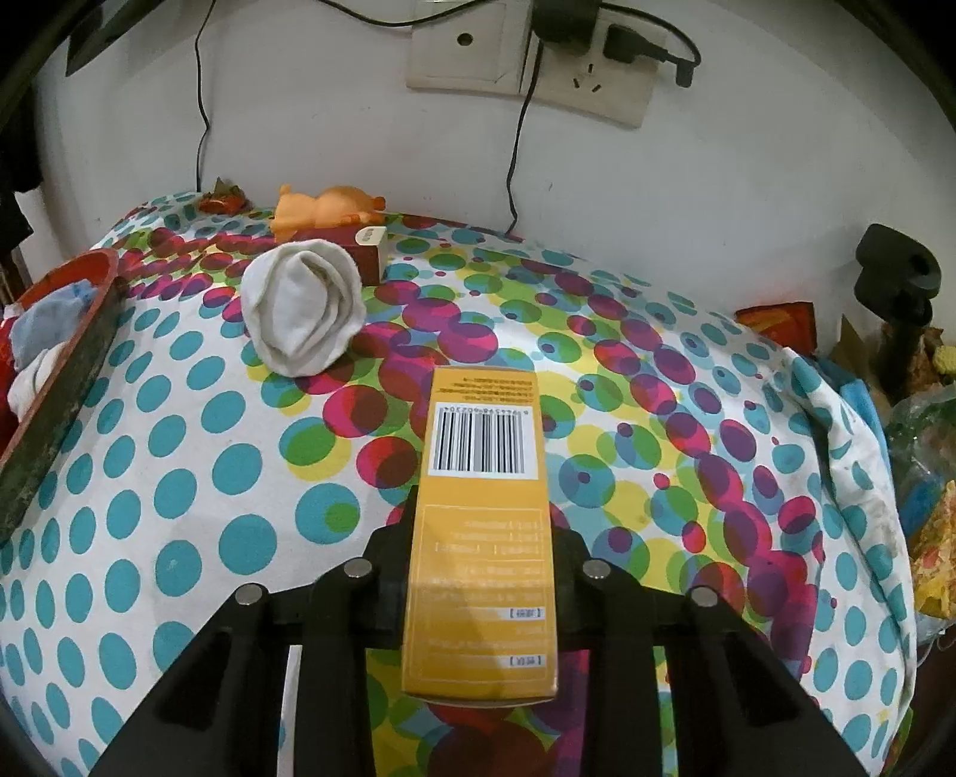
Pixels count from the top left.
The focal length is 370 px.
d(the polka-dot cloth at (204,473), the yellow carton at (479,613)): 13.1 centimeters
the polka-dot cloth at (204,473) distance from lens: 12.2 centimeters
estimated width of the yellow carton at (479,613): 2.8 centimeters
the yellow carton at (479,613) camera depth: 6.2 centimeters
